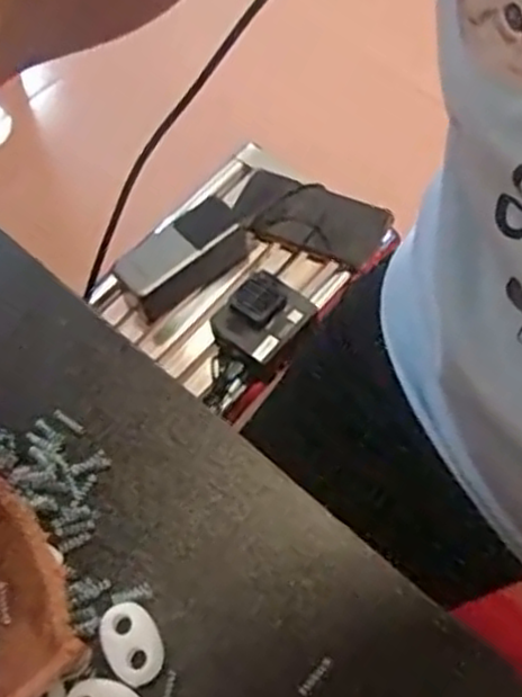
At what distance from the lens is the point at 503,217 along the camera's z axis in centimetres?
27.0

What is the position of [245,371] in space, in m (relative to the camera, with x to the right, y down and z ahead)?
(-0.014, 0.020, 0.748)

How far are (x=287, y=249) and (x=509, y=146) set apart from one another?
1.852 ft

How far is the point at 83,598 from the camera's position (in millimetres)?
241

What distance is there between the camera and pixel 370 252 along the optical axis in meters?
0.816

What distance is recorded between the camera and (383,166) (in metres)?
0.786

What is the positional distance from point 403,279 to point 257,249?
37.6 cm

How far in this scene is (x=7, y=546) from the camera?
9.71 inches

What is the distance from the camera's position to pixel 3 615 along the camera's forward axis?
239 mm

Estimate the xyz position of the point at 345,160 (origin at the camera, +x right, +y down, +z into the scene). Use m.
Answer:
(0.082, -0.182, 0.776)

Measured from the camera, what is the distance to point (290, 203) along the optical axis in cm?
80.5

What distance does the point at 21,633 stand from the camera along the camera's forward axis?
235 mm

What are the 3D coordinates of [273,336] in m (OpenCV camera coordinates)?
(0.012, -0.012, 0.731)

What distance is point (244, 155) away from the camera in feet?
2.466
